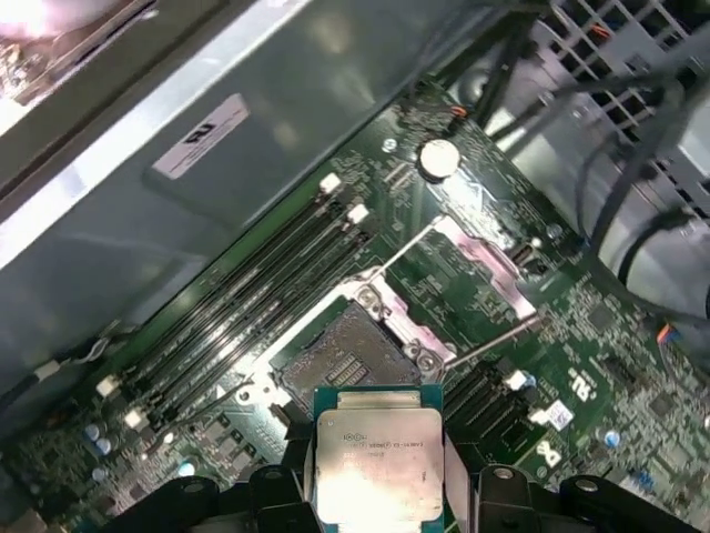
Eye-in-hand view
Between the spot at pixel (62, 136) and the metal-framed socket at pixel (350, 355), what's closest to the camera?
the spot at pixel (62, 136)
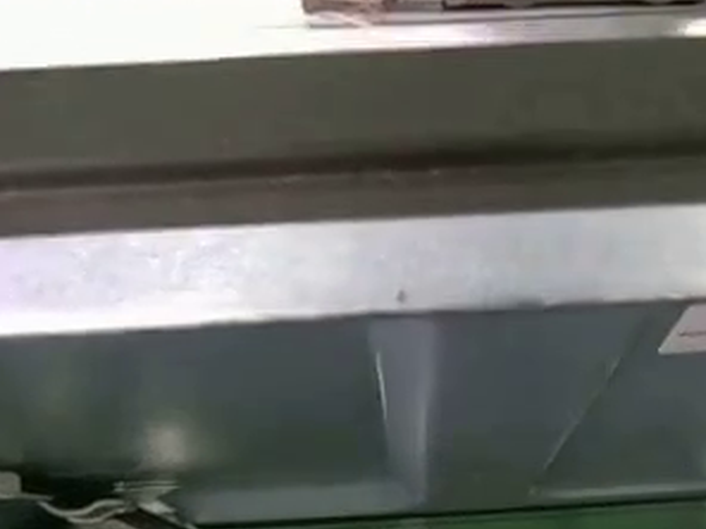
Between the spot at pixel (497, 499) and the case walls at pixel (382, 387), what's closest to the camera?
the case walls at pixel (382, 387)
